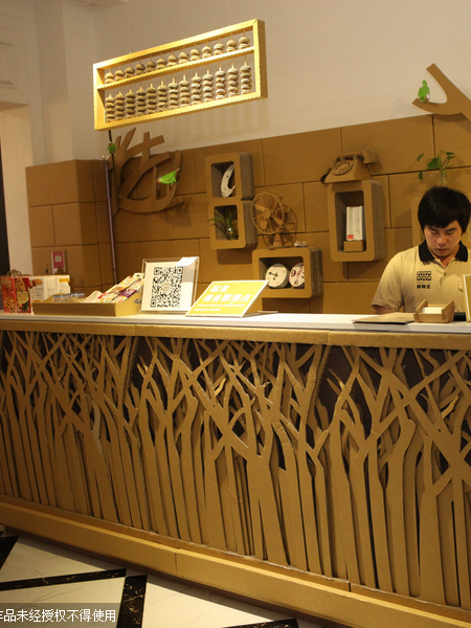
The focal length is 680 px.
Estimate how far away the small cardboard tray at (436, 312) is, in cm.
222.3
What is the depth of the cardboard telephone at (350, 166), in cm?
397.3
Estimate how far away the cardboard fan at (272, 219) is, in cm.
436.7
